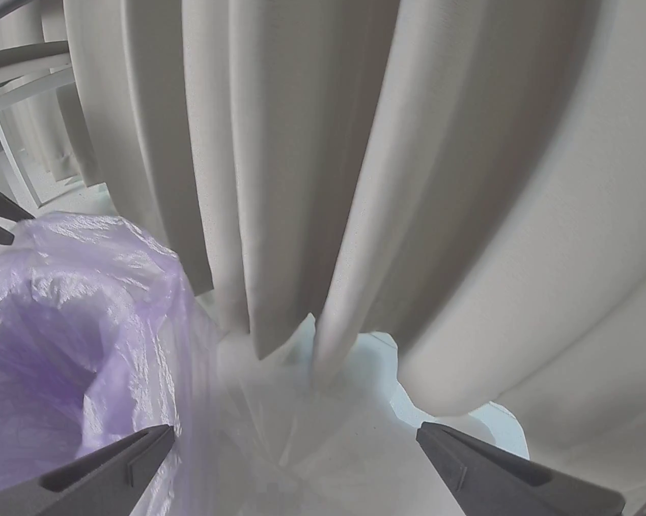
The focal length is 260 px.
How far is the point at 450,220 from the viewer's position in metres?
0.251

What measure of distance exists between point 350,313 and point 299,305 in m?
0.137

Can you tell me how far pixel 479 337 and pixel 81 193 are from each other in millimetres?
1048

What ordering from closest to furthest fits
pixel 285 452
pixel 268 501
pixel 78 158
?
pixel 268 501 < pixel 285 452 < pixel 78 158

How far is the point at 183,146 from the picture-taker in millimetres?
251

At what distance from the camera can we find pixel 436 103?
0.374 ft

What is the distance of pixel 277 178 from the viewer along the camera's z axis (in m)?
0.186

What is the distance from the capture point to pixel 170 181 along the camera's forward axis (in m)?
0.264

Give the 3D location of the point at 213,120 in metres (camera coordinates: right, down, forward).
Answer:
(-0.076, -0.102, 0.173)

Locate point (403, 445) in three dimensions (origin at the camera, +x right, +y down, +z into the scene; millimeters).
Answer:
(119, 253, 304)

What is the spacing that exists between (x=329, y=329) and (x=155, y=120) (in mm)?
264

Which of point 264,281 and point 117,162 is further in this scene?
point 117,162

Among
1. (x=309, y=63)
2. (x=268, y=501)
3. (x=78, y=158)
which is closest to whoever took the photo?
(x=309, y=63)

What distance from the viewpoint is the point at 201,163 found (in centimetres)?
20.0

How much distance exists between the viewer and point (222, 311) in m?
0.315

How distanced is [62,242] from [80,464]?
19.2 cm

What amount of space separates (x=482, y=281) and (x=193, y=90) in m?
0.271

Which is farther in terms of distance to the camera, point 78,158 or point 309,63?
point 78,158

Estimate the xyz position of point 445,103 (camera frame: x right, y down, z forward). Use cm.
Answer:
(6.1, -7.6, 11.7)

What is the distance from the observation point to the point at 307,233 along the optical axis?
0.247 meters

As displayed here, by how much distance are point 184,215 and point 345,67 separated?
240 millimetres

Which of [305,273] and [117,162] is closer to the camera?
[305,273]

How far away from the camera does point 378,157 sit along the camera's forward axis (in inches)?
5.04
